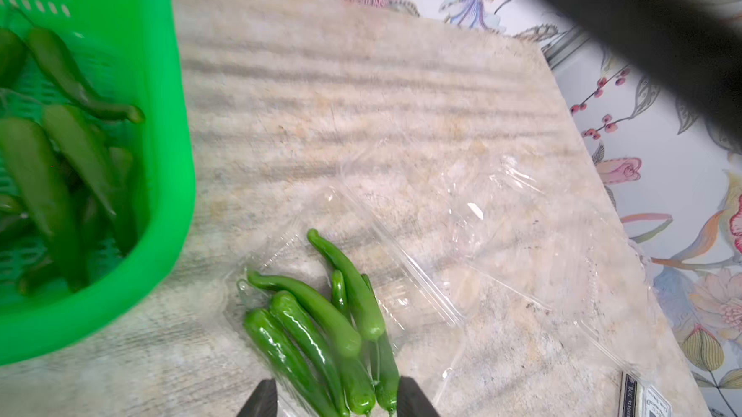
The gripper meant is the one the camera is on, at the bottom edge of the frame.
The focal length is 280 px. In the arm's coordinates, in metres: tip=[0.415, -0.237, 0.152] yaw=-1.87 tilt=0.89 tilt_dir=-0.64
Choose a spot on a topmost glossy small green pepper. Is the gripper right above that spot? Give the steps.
Topmost glossy small green pepper: pixel (363, 306)
Spot straight below the gripper: (273, 369)
Error right in the picture ≈ 0.067 m
Error up in the picture ≈ 0.044 m
Picture right, in the arm's axes = (cos(yaw), sin(yaw)) = (cos(-1.87), sin(-1.87)) = (-0.295, -0.956)
Picture up, in the arm's axes = (-sin(yaw), cos(yaw)) = (0.956, -0.295)
Move = error right × picture right + error up × picture up = 0.067 × (-0.295, -0.956) + 0.044 × (0.956, -0.295) = (0.022, -0.077) m
Goal = tip + move = (0.415, -0.237) + (0.022, -0.077) = (0.437, -0.314) m
Distance to move = √(0.022² + (-0.077)²) = 0.080 m
Lined up (within 0.02 m)? 0.080 ≥ 0.02, so no
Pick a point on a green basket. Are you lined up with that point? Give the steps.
Green basket: pixel (115, 28)
Spot straight below the gripper: (273, 369)
Error right in the picture ≈ -0.144 m
Error up in the picture ≈ 0.237 m
Picture right, in the arm's axes = (cos(yaw), sin(yaw)) = (cos(-1.87), sin(-1.87)) = (-0.295, -0.956)
Picture up, in the arm's axes = (-sin(yaw), cos(yaw)) = (0.956, -0.295)
Move = error right × picture right + error up × picture up = -0.144 × (-0.295, -0.956) + 0.237 × (0.956, -0.295) = (0.269, 0.068) m
Goal = tip + move = (0.415, -0.237) + (0.269, 0.068) = (0.684, -0.169) m
Distance to move = √(0.269² + 0.068²) = 0.277 m
Lined up (within 0.02 m)? 0.277 ≥ 0.02, so no
